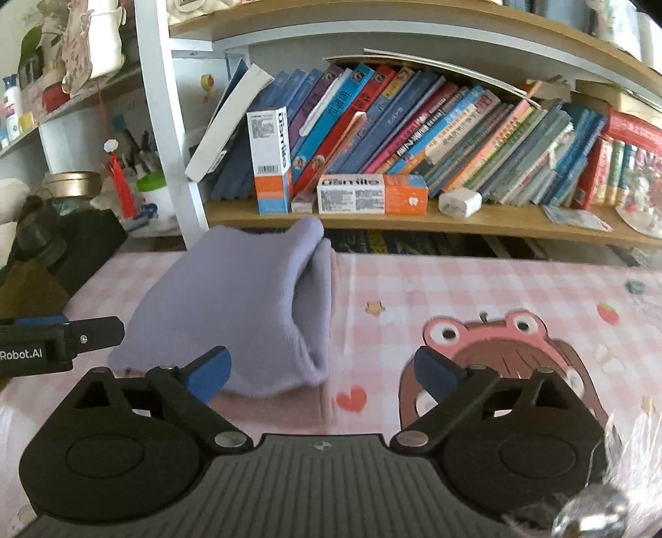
Q: What's the camera's distance to the pink frog cartoon? I need it in millimeters. Answer in JSON.
A: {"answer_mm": 254}
Q: Please give distance of the spot at 339,352 from the spot at 295,342. I need it in millimeters. Answer in JSON.
A: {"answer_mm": 90}
